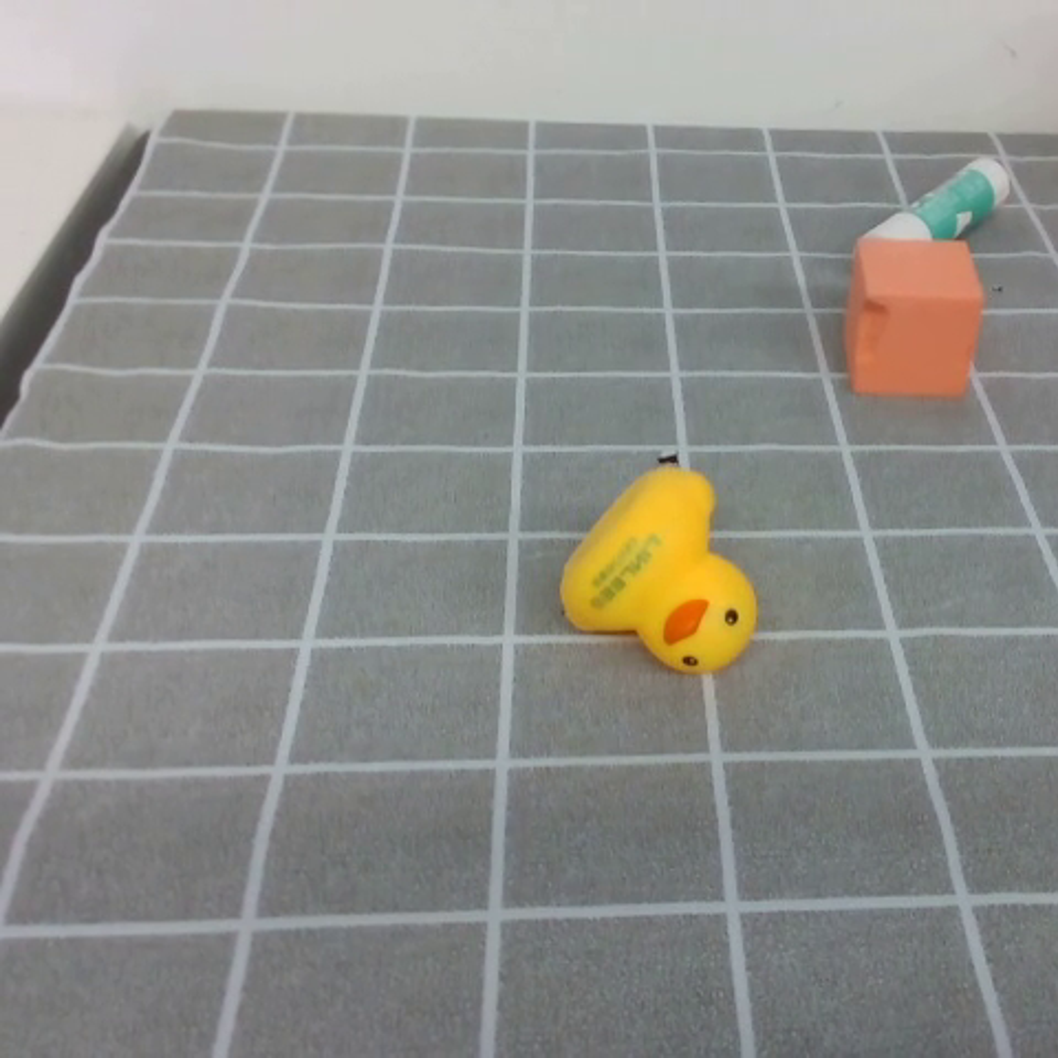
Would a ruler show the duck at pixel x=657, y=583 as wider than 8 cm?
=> no
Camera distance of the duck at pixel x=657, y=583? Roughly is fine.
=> I'd say 0.33 m.
